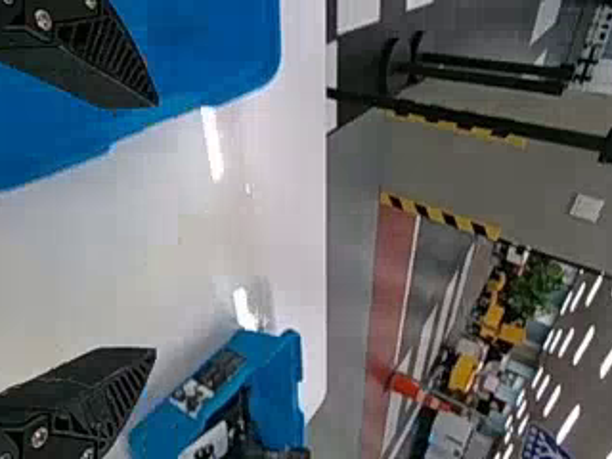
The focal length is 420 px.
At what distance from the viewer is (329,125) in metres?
2.04

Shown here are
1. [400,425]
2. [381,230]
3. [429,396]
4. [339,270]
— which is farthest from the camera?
[400,425]

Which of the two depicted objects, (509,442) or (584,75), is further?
(584,75)

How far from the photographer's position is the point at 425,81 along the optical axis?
8.912ft

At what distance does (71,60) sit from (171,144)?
0.24 meters

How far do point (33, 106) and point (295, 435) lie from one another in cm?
58.8

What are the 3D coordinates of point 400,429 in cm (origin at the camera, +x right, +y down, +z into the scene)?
(155.6, 328.9, 676.5)

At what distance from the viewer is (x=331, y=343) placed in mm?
3102

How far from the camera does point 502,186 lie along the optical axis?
7.576 ft

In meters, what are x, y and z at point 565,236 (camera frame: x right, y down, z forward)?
(1.413, 0.037, 2.232)

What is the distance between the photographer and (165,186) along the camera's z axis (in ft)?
1.23

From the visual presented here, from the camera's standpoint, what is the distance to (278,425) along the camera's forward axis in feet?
2.15

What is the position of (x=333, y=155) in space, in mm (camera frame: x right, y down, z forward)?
(146, -387, 2176)

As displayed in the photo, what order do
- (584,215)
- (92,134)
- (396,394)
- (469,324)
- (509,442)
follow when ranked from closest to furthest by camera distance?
(92,134), (584,215), (396,394), (509,442), (469,324)

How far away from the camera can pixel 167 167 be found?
0.37m

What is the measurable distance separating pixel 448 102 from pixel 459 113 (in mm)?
979

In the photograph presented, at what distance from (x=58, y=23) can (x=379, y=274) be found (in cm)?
341.8

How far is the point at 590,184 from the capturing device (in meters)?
2.04

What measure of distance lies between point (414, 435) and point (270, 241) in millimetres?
8286

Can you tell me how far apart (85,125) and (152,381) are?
304mm

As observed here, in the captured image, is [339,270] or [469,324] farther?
[469,324]

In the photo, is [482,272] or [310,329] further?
[482,272]

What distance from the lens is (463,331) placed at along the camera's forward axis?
30.134 feet
